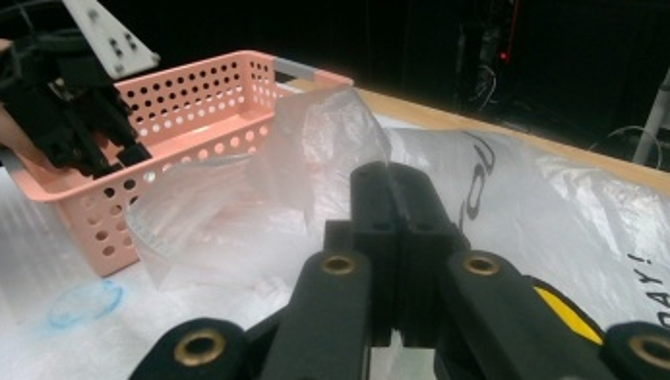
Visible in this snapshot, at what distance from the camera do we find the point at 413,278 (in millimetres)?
80

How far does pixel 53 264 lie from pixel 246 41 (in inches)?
45.92

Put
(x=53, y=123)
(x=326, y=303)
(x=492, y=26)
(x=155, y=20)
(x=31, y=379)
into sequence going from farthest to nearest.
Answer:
(x=492, y=26), (x=155, y=20), (x=53, y=123), (x=31, y=379), (x=326, y=303)

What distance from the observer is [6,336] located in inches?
11.39

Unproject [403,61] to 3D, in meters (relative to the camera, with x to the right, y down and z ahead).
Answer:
(0.271, -0.506, 1.638)

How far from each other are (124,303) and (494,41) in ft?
6.201

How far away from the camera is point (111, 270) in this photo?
328 millimetres

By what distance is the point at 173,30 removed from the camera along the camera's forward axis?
46.81 inches

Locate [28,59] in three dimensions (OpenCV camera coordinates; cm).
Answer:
(-19.8, -8.4, 27.7)

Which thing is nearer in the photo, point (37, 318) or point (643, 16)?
point (37, 318)

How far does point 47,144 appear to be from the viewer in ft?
0.959

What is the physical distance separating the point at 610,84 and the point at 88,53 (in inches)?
67.03

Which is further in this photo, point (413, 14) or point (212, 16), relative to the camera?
point (413, 14)

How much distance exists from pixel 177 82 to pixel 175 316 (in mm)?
316

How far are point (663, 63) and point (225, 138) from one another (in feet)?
5.087

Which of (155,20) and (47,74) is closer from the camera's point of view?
(47,74)

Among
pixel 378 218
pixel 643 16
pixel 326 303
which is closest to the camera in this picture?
pixel 326 303

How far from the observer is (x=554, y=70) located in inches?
66.16

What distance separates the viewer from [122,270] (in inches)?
13.20

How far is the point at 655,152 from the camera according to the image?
1384 millimetres

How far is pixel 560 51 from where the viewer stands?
163.6cm

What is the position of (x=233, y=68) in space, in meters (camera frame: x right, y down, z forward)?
(-0.131, -0.157, 0.550)

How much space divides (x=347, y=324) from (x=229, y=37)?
55.17 inches
